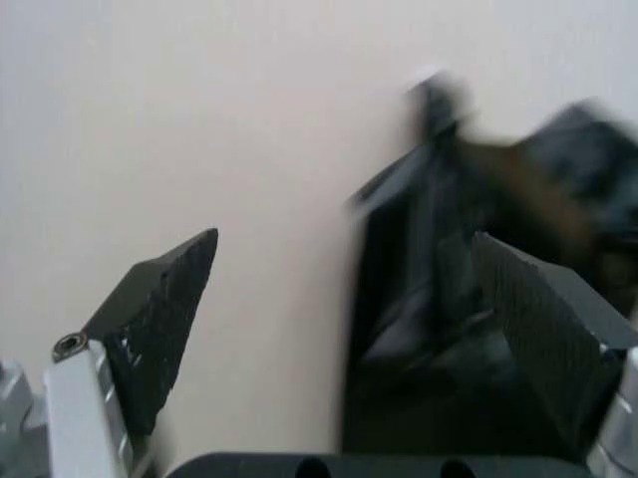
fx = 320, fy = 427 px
Prompt: How much distance lies between the spot at pixel (527, 40) and the spot at pixel (162, 139), point to point, in inches?
Response: 23.6 in

Prompt: nearer the camera? the spot at pixel (292, 83) or the spot at pixel (540, 73)
Response: the spot at pixel (292, 83)

Prompt: What is the distance between the camera and the spot at pixel (253, 124), in inches?
Response: 15.8 in

Prompt: How far off is the spot at pixel (162, 139) from whoever took this picture, in inches?
Response: 14.4 in

Prompt: which one is more distant the spot at pixel (527, 40) or the spot at pixel (215, 81)
Response: the spot at pixel (527, 40)

